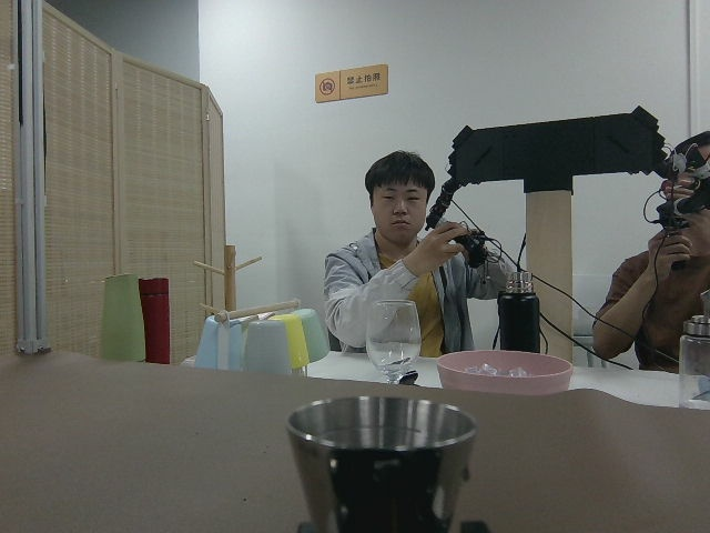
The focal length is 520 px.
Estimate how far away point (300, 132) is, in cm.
277.4
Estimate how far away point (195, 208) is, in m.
1.981
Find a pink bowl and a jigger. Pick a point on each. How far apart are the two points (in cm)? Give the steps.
Pink bowl: at (548, 376), depth: about 68.9 cm
Jigger: at (383, 461), depth: about 16.5 cm
Gap across the image: about 26.2 cm
Depth gap = 68.9 - 16.5 = 52.4 cm
Distance = sqrt(gap across the image^2 + depth gap^2) = sqrt(26.2^2 + 52.4^2) = 58.6 cm
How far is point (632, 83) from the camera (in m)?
2.226
